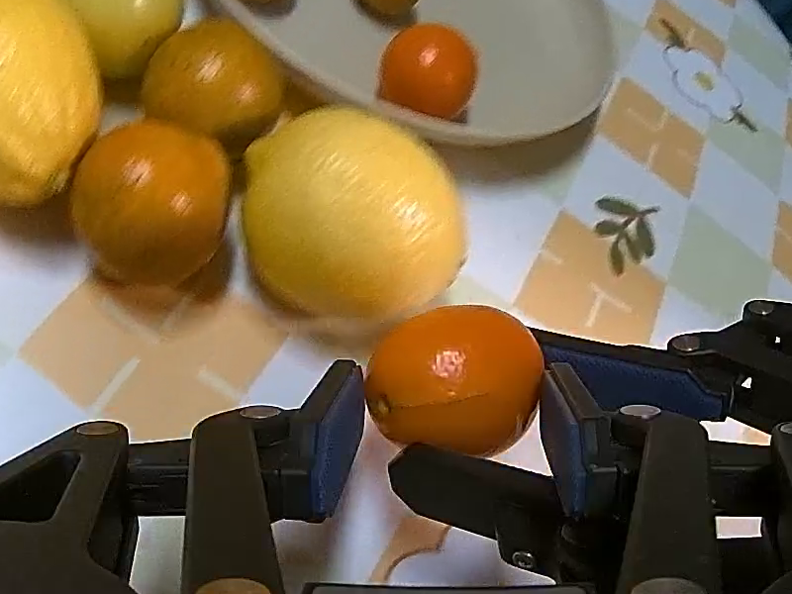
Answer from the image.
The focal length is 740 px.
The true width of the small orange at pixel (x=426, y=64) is three centimetres.
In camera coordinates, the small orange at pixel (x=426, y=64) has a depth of twenty-five centimetres.
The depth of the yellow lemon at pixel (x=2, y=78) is sixteen centimetres.
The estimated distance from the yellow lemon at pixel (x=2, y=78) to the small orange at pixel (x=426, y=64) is fourteen centimetres.
